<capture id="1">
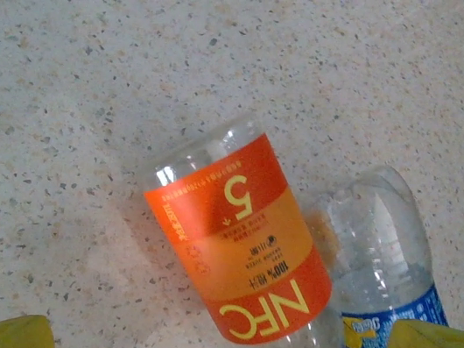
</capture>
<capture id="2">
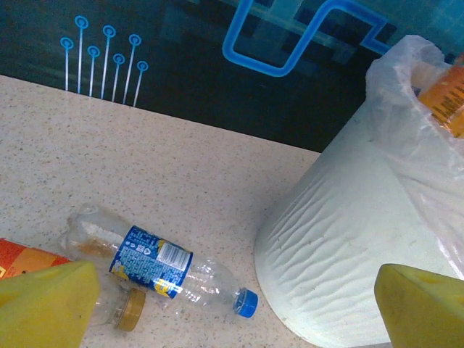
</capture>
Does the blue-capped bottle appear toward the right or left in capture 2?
left
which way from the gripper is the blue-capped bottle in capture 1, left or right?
right
